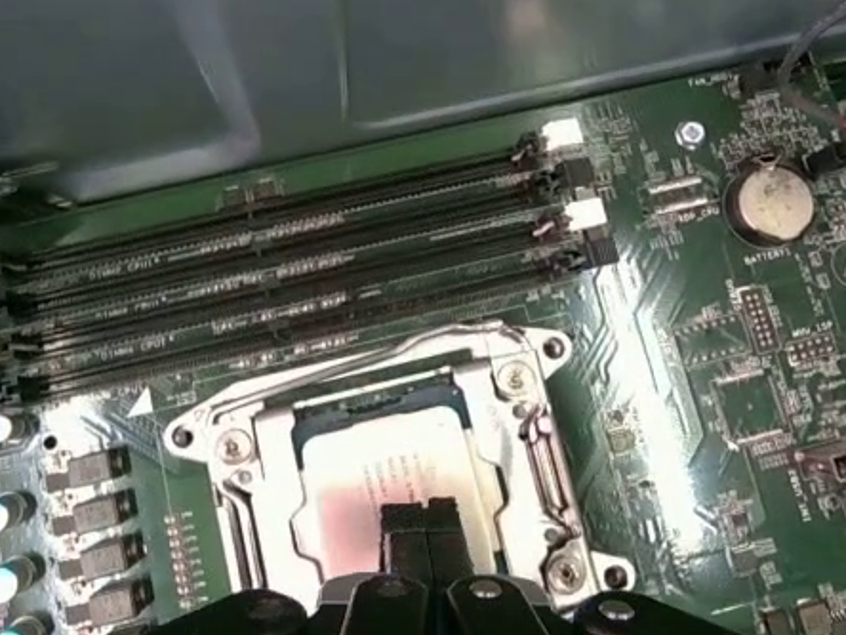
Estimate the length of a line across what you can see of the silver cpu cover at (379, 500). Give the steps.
True size ~ 8.3 cm
Edge pixels: (224, 542), (563, 452)
Size in the image = sqrt((563 - 224)**2 + (542 - 452)**2) = 351 px
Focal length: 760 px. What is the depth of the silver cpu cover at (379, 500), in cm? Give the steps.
Distance from the camera = focal length * true size / size in the image = 760 * 8.3 / 351 = 18.0 cm
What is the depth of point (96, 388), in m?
0.185
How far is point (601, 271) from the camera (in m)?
0.196
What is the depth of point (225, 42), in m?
0.137
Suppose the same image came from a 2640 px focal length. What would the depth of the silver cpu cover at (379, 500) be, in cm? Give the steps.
Distance from the camera = focal length * true size / size in the image = 2640 * 8.3 / 351 = 62.4 cm
